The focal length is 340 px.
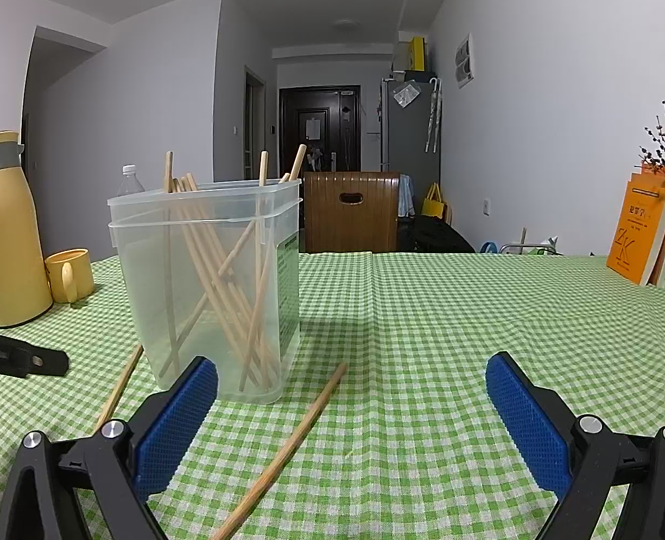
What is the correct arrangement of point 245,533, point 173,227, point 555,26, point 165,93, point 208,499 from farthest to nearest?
point 165,93, point 555,26, point 173,227, point 208,499, point 245,533

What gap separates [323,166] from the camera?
466.8cm

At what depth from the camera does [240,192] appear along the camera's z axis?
0.679 ft

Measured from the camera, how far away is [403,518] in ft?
0.500

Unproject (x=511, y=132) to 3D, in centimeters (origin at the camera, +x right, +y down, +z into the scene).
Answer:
(87.9, -68.3, 138.2)

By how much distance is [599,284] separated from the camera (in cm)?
47.9

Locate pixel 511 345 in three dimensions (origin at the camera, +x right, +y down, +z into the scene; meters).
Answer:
(0.195, 0.085, 0.324)

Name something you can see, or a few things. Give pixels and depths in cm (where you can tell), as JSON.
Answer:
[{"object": "yellow mug", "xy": [70, 276], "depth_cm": 42.3}, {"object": "yellow thermos jug", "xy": [10, 238]}, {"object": "clear plastic container", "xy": [214, 282]}]

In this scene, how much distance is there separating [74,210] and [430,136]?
3764mm

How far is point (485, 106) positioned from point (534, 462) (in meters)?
2.093

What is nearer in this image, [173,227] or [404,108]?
[173,227]

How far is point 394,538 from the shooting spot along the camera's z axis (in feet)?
0.455

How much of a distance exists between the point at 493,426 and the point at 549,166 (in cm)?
123.8

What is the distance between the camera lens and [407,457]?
0.202 m

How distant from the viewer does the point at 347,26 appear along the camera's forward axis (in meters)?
3.206

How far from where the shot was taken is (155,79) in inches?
93.15

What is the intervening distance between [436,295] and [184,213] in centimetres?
37.7

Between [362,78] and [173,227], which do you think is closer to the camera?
[173,227]
